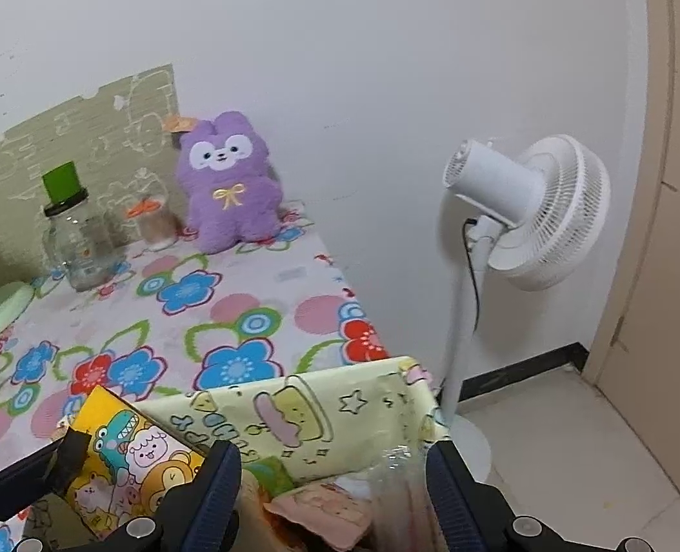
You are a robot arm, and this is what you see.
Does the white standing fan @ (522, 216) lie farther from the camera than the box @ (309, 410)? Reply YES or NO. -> YES
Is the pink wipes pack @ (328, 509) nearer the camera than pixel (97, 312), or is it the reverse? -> The pink wipes pack @ (328, 509) is in front.
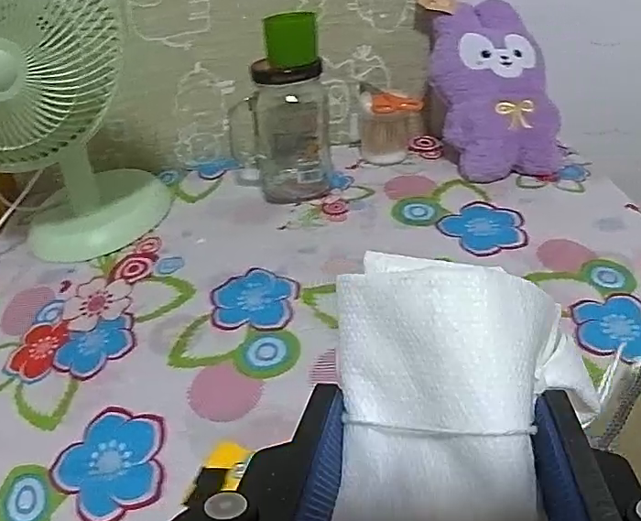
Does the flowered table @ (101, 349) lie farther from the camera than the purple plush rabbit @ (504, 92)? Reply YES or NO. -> NO
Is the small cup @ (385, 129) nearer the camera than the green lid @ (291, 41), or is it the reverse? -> The green lid is in front.
